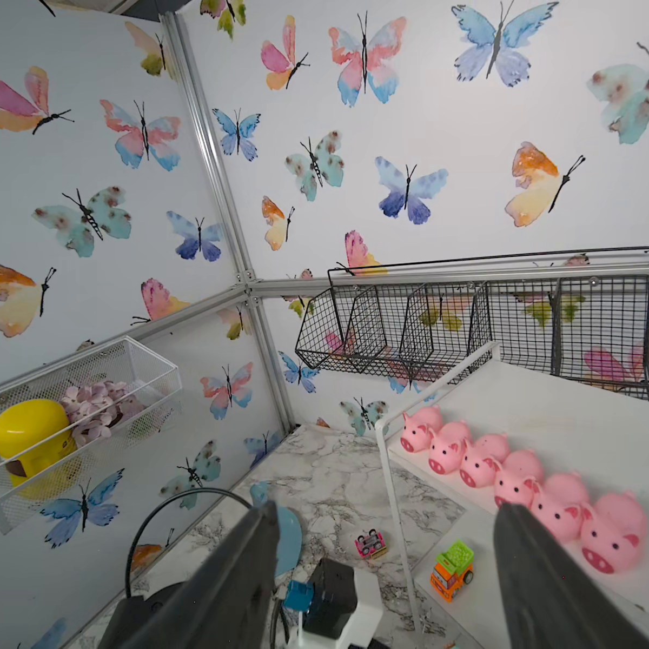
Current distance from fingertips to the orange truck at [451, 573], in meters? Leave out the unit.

0.359

